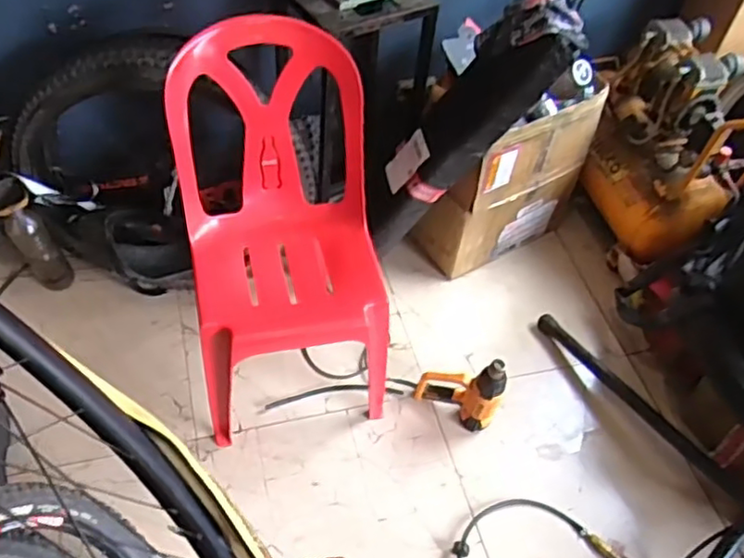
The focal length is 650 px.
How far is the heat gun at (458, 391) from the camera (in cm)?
162.9
